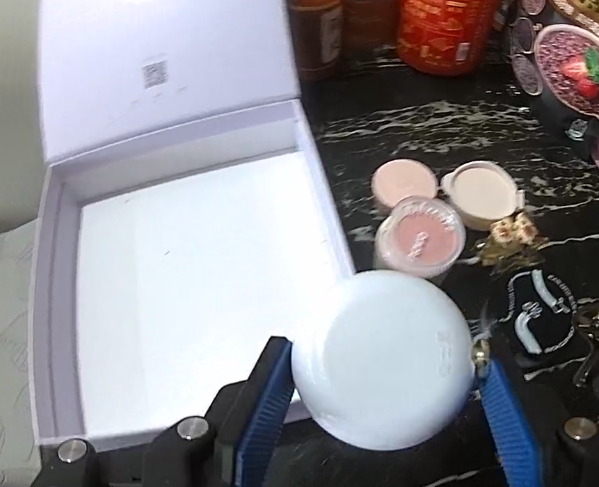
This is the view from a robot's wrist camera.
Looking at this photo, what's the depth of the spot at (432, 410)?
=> 97 millimeters
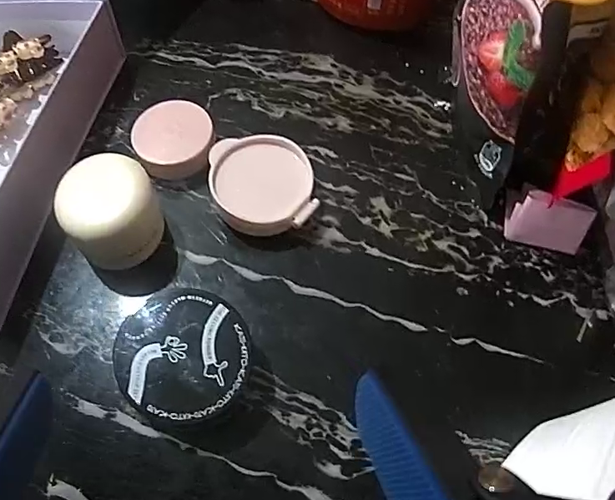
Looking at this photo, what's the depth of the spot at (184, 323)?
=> 236 millimeters
